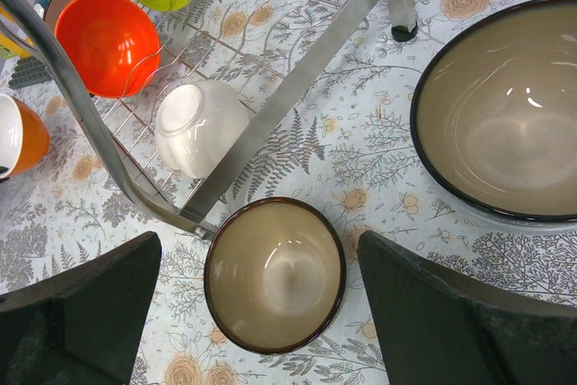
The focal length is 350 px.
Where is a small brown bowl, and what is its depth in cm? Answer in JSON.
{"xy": [275, 276], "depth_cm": 30.0}
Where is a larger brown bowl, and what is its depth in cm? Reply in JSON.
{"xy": [503, 108], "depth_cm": 22.3}
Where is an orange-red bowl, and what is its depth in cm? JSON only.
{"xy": [105, 30], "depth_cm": 39.9}
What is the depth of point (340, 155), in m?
0.32
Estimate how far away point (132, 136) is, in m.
0.47
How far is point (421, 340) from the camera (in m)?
0.09
